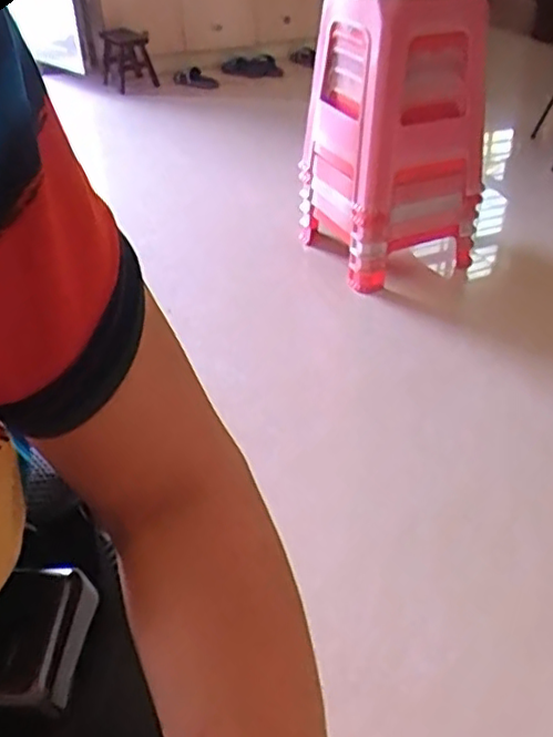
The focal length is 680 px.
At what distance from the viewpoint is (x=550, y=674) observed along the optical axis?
1.19 meters

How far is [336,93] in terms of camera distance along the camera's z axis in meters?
1.63

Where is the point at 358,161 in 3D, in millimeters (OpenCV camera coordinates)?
(199, -501, 1635)

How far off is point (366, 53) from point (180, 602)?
1.47 metres

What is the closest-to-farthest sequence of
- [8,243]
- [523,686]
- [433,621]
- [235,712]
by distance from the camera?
1. [8,243]
2. [235,712]
3. [523,686]
4. [433,621]

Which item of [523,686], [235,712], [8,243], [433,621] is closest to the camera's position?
[8,243]

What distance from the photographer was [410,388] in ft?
5.27

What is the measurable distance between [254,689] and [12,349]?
14.0 centimetres

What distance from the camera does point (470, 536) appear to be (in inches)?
55.17

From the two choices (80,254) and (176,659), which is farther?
(176,659)

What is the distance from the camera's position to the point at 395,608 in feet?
4.58

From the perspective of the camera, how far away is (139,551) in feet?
0.86

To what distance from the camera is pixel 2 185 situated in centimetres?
19.6

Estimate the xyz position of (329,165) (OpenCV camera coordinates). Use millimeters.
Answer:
(140, -532, 1776)

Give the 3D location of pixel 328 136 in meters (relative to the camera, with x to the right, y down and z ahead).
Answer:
(0.133, -0.592, 1.729)

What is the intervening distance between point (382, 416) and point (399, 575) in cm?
39.7

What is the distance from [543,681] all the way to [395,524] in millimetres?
427

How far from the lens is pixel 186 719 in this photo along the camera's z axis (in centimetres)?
24.5

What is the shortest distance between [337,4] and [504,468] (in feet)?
3.59

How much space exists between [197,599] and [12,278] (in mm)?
129

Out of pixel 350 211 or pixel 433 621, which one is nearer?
pixel 433 621

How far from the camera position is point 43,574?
0.28 meters

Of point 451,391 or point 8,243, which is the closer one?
point 8,243
